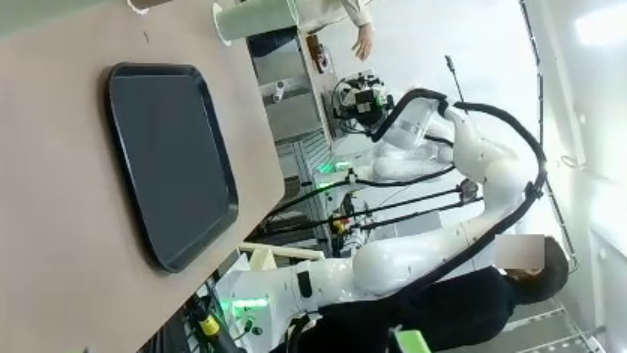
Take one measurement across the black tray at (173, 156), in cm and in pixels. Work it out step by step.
Physical size ≈ 27.2 cm
Edge pixels: (147, 65), (200, 250)
Apparent size = √((200 - 147)² + (250 - 65)²) = 192 px
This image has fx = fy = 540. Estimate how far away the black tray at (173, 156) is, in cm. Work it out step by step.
Depth = focal length · physical size / apparent size = 540 · 27.2 / 192 = 76.5 cm
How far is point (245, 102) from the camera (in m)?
1.248
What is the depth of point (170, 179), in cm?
75.5
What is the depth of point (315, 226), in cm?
267.7
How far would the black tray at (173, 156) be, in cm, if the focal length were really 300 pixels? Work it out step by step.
Depth = focal length · physical size / apparent size = 300 · 27.2 / 192 = 42.5 cm
